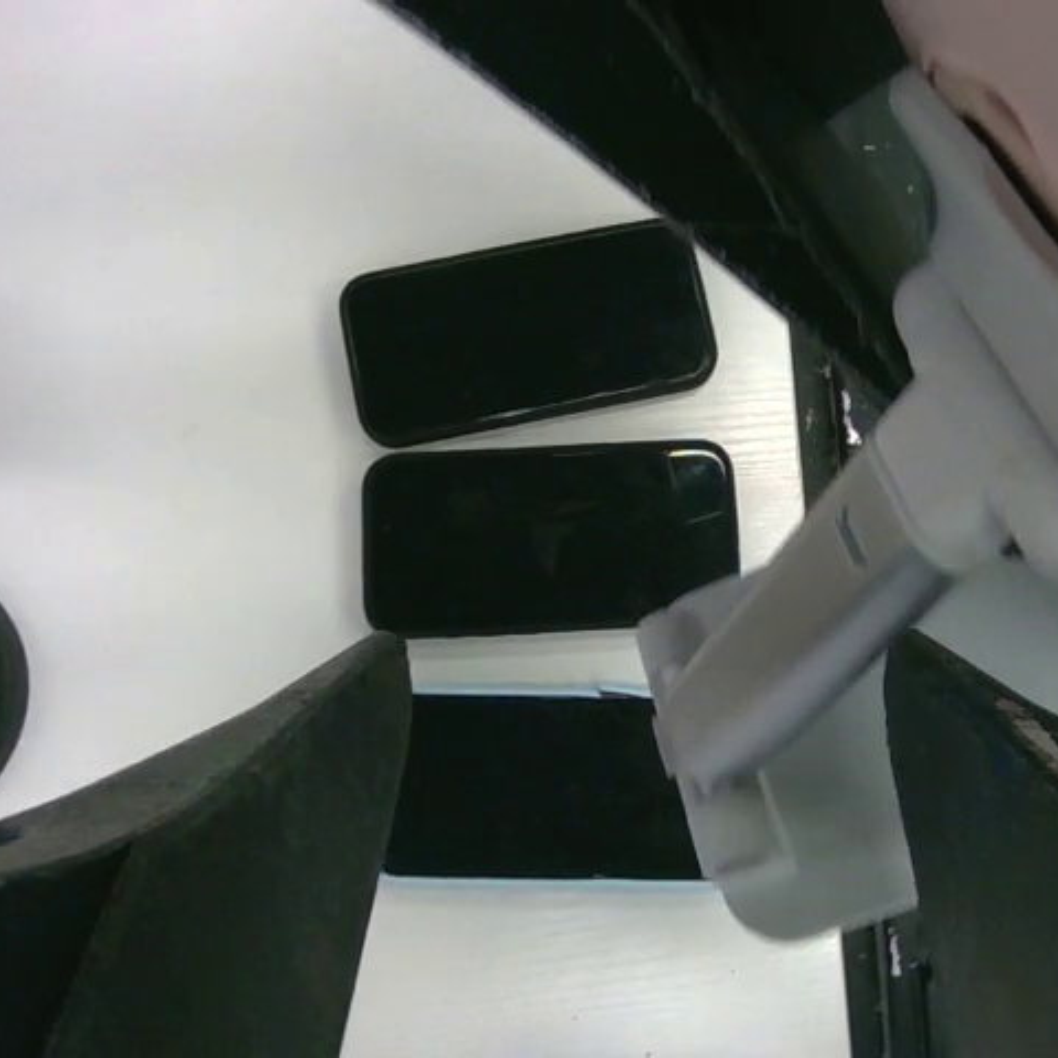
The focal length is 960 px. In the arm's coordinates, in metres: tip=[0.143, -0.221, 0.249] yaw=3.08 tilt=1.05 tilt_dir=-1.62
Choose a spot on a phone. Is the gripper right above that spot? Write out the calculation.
Phone: at (554, 329)
Spot straight below the gripper: (647, 659)
Offset right in the picture ≈ -0.042 m
Offset up in the picture ≈ 0.144 m
Picture right, in the arm's axes = (cos(yaw), sin(yaw)) = (cos(3.08), sin(3.08)) = (-0.998, 0.062)
Picture up, in the arm's axes = (-sin(yaw), cos(yaw)) = (-0.062, -0.998)
Move = offset right × picture right + offset up × picture up = -0.042 × (-0.998, 0.062) + 0.144 × (-0.062, -0.998) = (0.033, -0.146) m
New position = tip + move = (0.143, -0.221) + (0.033, -0.146) = (0.176, -0.367) m
Length of the move = √(0.033² + (-0.146)²) = 0.150 m
Lined up (within 0.02 m)? 0.150 ≥ 0.02, so no
